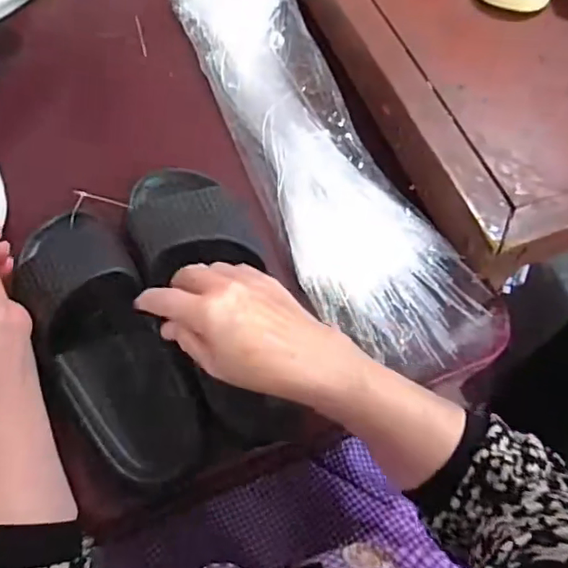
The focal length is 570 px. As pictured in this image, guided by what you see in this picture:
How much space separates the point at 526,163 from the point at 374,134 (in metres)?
0.153

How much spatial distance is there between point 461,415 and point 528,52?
1.234ft

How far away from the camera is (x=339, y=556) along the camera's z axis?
59.8cm

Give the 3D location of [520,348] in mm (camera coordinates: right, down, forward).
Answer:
(567, 154, 1389)

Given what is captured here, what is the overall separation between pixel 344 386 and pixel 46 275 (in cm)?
27.9

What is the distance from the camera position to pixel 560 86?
0.544 meters

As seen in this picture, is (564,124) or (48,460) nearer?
(48,460)

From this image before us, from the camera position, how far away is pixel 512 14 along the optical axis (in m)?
0.577

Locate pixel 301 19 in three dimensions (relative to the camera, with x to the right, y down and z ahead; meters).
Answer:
(0.020, -0.306, 0.652)

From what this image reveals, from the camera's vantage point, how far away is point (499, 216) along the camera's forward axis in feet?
1.557

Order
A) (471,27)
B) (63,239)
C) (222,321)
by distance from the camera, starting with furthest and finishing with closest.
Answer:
(471,27)
(63,239)
(222,321)

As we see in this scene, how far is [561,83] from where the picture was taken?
0.545 metres

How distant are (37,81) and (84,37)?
0.091 meters

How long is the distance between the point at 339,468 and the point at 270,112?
1.346 feet

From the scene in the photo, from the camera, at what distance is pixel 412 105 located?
52.2 centimetres

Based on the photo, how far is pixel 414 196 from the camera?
555 millimetres

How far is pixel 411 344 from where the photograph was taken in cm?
49.4

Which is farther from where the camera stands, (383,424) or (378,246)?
(378,246)

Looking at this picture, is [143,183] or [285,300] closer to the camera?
[285,300]

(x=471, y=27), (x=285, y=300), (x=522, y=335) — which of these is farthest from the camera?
(x=522, y=335)

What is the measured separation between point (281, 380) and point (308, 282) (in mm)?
148

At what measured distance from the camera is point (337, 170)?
1.817 ft

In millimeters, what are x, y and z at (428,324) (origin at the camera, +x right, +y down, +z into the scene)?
(125, 35, 497)
